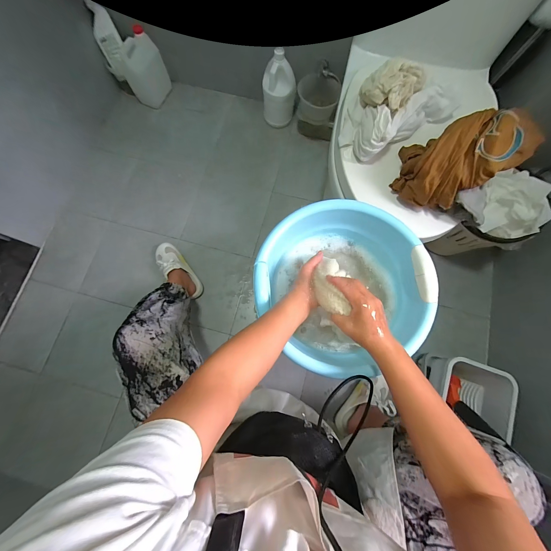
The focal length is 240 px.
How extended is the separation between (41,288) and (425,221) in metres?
1.282

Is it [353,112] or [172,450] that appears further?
[353,112]

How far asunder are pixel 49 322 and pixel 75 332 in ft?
0.295

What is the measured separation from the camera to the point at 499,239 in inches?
26.80

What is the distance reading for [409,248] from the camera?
49.8 cm

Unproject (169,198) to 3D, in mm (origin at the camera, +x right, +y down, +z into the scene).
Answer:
(-466, -341, 1071)

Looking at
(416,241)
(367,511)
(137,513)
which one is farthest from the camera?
(416,241)

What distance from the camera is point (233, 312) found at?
3.014 ft

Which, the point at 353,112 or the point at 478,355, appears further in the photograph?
the point at 478,355

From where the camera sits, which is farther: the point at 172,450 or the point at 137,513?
the point at 172,450

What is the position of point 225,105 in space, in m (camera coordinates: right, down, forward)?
(-0.231, -0.791, 1.135)

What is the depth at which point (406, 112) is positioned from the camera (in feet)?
1.680

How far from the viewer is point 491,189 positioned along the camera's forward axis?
702mm

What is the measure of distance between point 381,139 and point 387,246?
0.715ft

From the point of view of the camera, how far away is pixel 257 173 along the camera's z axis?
1095 millimetres

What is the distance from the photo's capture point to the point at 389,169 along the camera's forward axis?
1.778 ft

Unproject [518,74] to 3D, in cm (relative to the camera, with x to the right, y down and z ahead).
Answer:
(66.3, -54.8, 66.3)

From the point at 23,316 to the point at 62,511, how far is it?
3.610 ft

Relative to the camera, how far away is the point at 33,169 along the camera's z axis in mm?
976

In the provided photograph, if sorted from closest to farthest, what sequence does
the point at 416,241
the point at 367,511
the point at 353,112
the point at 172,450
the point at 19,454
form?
the point at 172,450, the point at 367,511, the point at 416,241, the point at 353,112, the point at 19,454

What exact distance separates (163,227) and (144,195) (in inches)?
7.32

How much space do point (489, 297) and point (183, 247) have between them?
1.189 meters

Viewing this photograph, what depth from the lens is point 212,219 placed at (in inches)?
41.86
